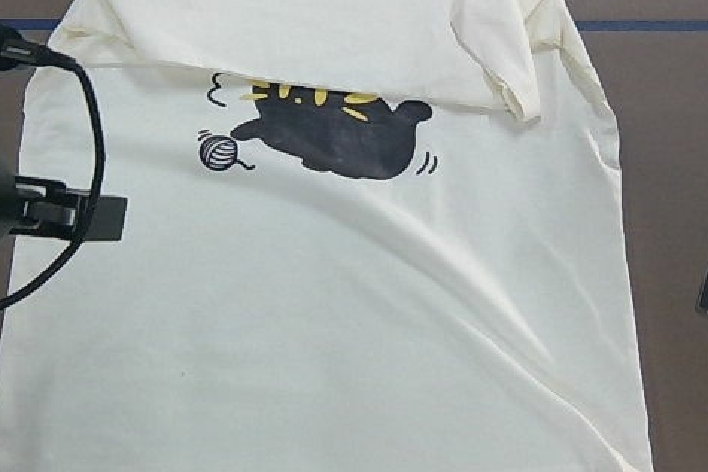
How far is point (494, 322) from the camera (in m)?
0.800
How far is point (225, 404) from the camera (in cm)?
78.5
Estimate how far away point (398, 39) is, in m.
0.891
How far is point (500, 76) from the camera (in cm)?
86.1
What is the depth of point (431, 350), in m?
0.798
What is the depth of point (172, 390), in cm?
78.8
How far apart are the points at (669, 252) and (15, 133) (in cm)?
54.0
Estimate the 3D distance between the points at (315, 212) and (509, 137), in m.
0.172
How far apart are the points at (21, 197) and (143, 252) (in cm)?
24.9
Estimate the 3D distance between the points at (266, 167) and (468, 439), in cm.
26.3
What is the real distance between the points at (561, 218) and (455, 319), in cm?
12.2
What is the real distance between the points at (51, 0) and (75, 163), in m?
0.152
